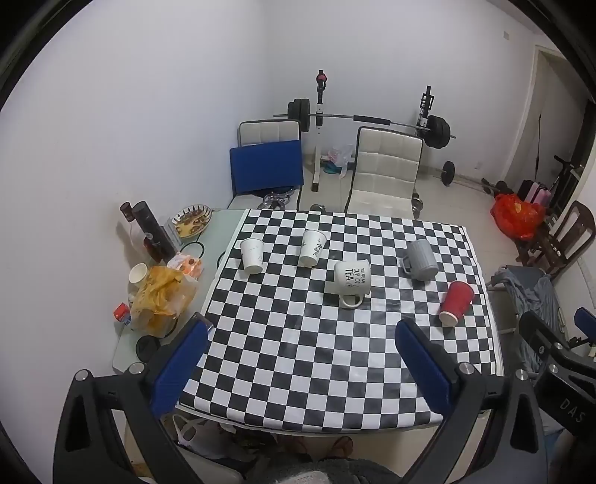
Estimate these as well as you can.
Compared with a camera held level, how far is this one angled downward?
About 48 degrees.
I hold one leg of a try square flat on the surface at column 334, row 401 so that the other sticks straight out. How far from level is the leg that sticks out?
About 90 degrees.
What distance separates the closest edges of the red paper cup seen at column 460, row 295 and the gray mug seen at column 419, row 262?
About 5.7cm.
